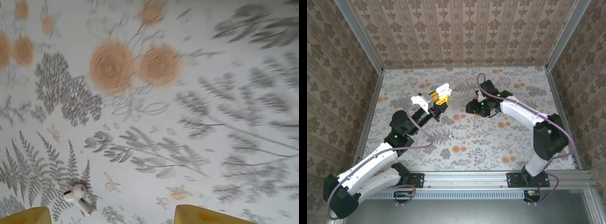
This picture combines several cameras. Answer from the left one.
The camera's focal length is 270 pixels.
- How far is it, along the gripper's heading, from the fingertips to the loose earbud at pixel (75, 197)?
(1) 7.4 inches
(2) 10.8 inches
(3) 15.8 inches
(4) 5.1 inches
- 4
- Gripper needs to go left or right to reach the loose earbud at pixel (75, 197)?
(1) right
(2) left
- 2
